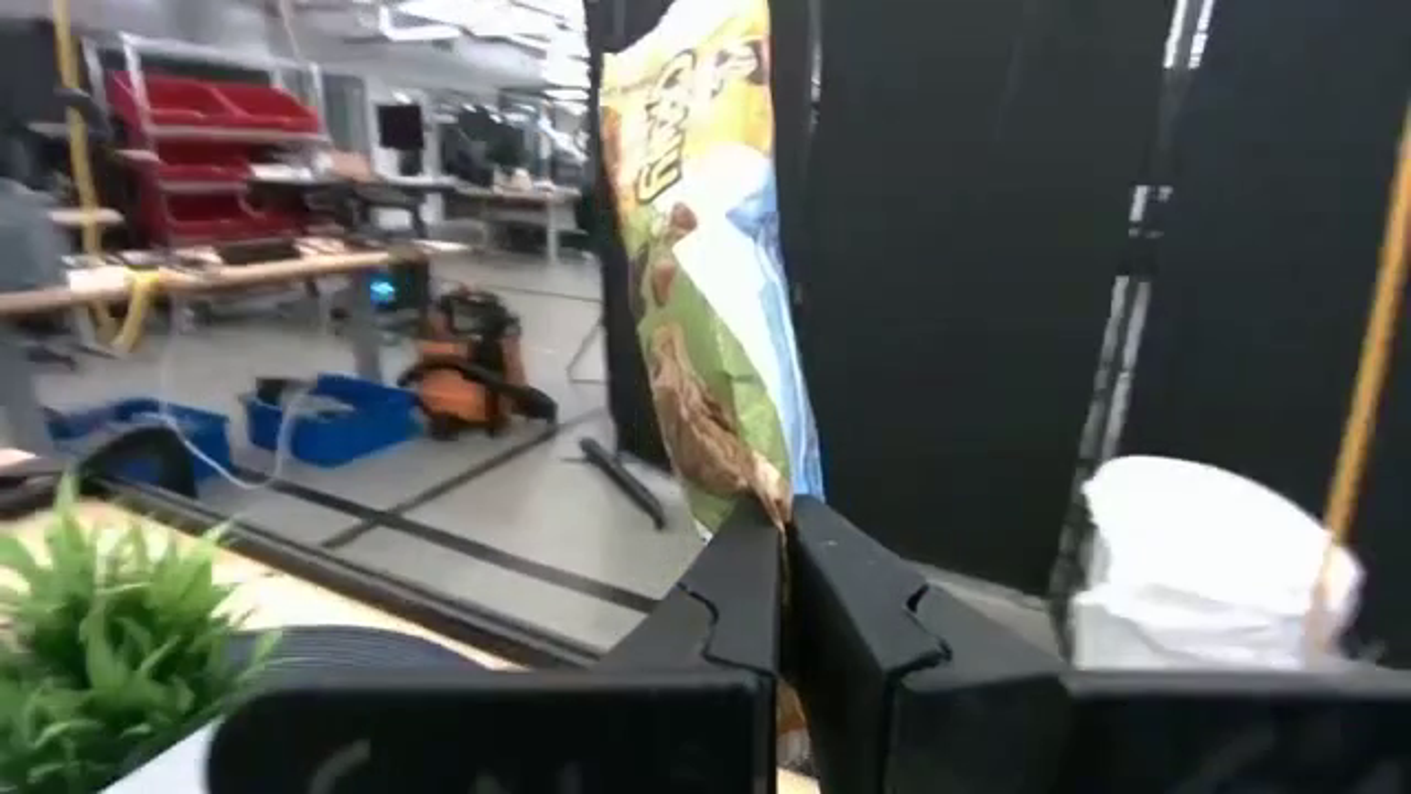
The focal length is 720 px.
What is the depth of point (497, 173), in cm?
523.8
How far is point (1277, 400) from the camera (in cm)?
166.7
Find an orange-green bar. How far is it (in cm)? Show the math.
Location: (695, 263)
Endpoints: (631, 274), (779, 258)
Apparent span = sqrt((779 - 631)^2 + (274 - 258)^2) = 149 px
True span ≈ 2.5 cm
Depth = focal length * true span / apparent span = 720 * 2.5 / 149 = 12.1 cm
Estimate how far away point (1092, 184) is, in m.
1.72
